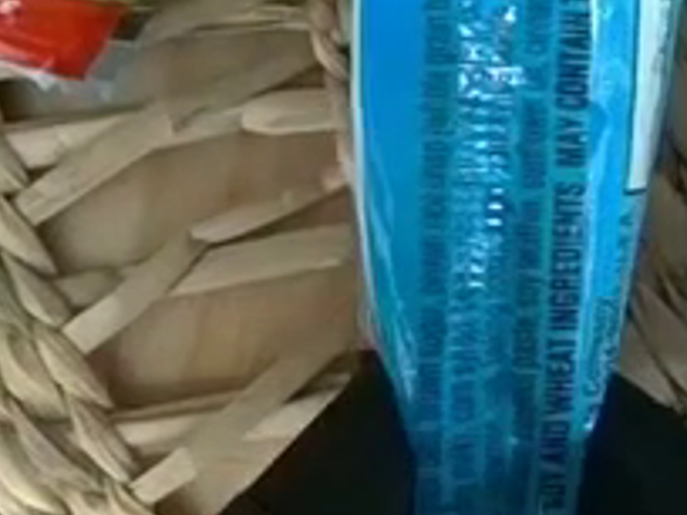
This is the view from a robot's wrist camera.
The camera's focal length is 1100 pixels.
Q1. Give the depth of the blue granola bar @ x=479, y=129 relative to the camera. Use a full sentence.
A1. The distance between the lens and the blue granola bar @ x=479, y=129 is 0.08 meters.

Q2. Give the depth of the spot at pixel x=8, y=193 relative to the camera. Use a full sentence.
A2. The distance between the lens and the spot at pixel x=8, y=193 is 0.12 meters.

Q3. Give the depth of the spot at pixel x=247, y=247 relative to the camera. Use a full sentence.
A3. The distance between the lens and the spot at pixel x=247, y=247 is 0.12 meters.

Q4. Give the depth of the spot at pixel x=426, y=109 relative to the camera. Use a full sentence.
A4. The distance between the lens and the spot at pixel x=426, y=109 is 0.08 meters.

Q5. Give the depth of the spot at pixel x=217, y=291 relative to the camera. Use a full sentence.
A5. The distance between the lens and the spot at pixel x=217, y=291 is 0.12 meters.

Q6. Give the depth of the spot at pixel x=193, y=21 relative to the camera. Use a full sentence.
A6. The distance between the lens and the spot at pixel x=193, y=21 is 0.11 meters.

